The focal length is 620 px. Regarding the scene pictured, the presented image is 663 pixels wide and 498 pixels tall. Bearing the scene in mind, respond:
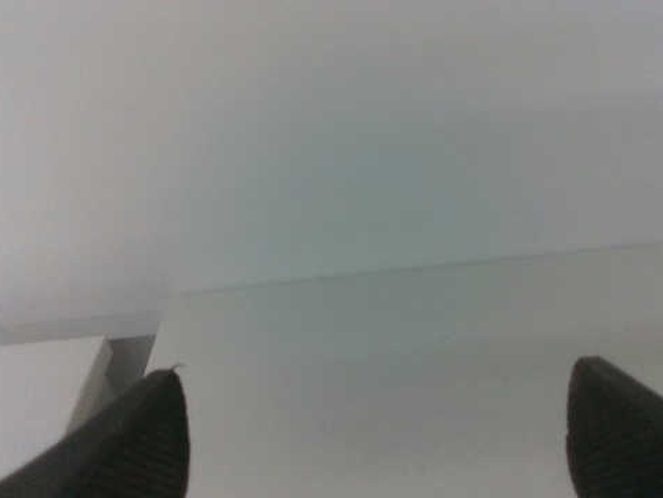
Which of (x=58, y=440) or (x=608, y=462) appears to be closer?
(x=608, y=462)

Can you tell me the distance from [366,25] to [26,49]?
296 mm

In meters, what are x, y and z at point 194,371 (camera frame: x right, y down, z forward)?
(-0.132, 0.118, 0.610)

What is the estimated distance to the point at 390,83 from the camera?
1.887ft

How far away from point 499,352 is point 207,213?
32.3cm

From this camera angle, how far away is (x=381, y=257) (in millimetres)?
691

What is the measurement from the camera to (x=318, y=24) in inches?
21.47

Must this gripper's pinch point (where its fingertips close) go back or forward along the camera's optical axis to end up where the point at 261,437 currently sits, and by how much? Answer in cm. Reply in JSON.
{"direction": "forward", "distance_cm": 41.4}

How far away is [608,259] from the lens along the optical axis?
671 mm

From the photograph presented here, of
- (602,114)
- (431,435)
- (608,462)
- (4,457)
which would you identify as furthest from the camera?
(602,114)

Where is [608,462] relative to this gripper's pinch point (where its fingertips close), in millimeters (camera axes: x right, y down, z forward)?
(37, 4, -18)

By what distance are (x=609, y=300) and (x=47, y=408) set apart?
0.550 meters

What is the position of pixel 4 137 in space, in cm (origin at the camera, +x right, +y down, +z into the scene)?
(-30.7, -10.5, 60.6)

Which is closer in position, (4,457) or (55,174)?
(4,457)

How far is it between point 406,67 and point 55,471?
531 mm

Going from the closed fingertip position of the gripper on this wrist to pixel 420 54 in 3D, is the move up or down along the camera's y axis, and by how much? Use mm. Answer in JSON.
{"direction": "up", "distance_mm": 205}

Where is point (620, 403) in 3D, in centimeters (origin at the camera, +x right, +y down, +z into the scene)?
(4.5, 2.4, 9.6)

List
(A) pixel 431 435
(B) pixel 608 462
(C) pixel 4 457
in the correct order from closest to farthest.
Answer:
(B) pixel 608 462 → (A) pixel 431 435 → (C) pixel 4 457

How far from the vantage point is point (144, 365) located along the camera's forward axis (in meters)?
0.698

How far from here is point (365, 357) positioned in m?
0.597

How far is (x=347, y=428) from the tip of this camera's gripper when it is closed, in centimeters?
42.8

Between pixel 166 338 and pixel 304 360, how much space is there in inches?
6.08

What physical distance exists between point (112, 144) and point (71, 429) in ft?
0.872

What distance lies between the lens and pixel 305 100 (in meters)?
0.585

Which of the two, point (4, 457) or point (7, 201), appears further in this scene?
point (7, 201)

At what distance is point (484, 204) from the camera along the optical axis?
2.138 feet

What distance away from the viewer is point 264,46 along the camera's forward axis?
21.90 inches
